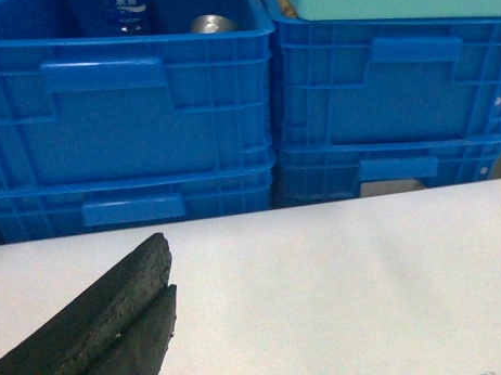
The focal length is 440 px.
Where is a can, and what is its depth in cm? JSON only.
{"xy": [212, 23], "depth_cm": 60.9}
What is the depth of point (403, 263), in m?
0.446
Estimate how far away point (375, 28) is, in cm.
48.0
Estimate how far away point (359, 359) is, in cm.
35.1
